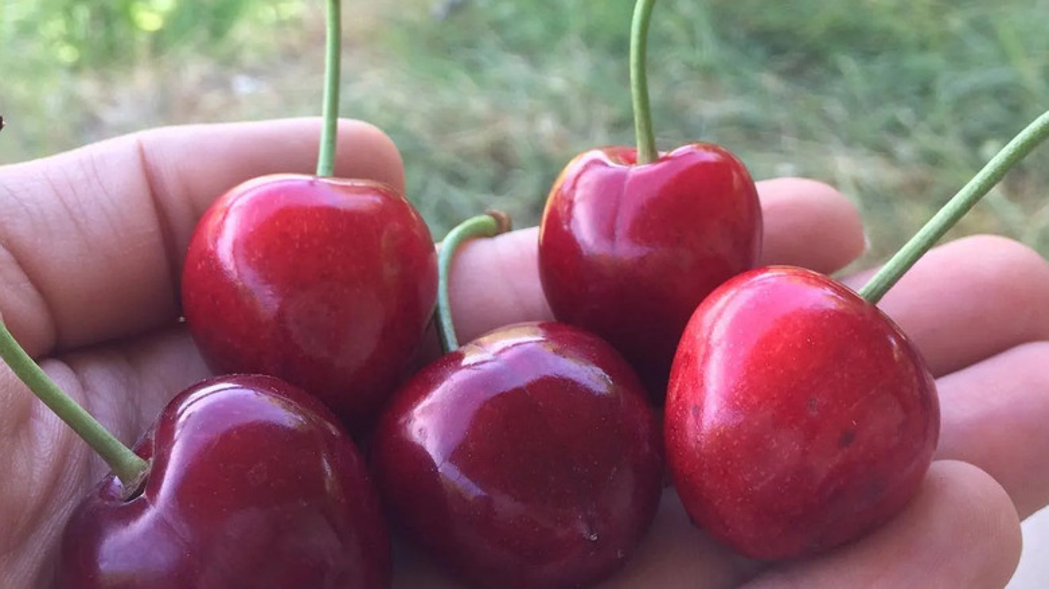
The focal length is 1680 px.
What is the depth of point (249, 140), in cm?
18.6
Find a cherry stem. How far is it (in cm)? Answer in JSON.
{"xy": [445, 266], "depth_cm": 17.7}
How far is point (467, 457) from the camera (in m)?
0.150
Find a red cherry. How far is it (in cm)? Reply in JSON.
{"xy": [796, 414], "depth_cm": 14.6}
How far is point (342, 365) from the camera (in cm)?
16.1
